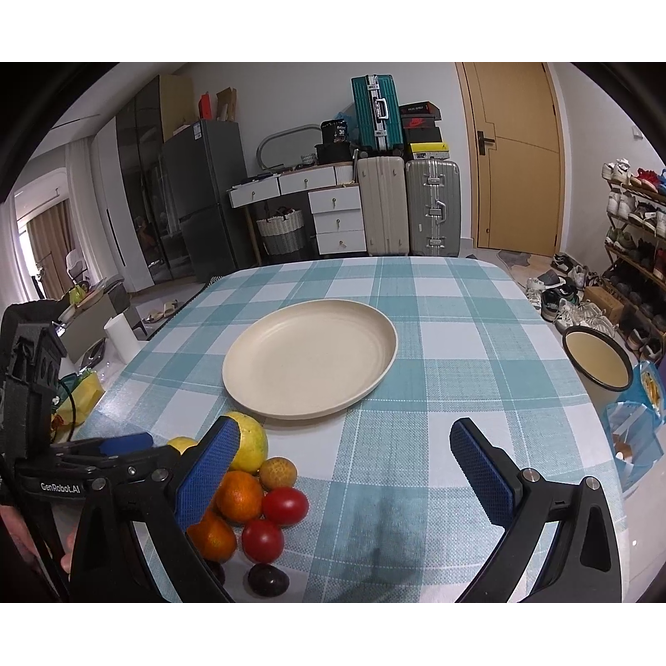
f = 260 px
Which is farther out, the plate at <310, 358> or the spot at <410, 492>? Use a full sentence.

Checking the plate at <310, 358> against the spot at <410, 492>, the farther from the camera turns out to be the plate at <310, 358>.

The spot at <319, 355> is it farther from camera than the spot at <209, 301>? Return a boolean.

false

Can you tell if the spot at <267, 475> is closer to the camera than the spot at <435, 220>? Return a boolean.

true

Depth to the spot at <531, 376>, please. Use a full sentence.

Looking through the camera, the spot at <531, 376> is about 0.223 metres away.

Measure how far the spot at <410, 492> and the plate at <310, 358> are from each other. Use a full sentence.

The actual distance between the spot at <410, 492> and the plate at <310, 358> is close to 0.182 metres.

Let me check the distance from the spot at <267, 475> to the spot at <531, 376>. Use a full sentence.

Measured in 3D, the distance from the spot at <267, 475> to the spot at <531, 376> is 0.273 metres.

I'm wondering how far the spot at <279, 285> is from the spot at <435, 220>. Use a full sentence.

The distance from the spot at <435, 220> to the spot at <279, 285> is 1.337 metres.

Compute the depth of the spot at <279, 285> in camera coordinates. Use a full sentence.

The spot at <279, 285> appears at a camera distance of 0.495 metres.

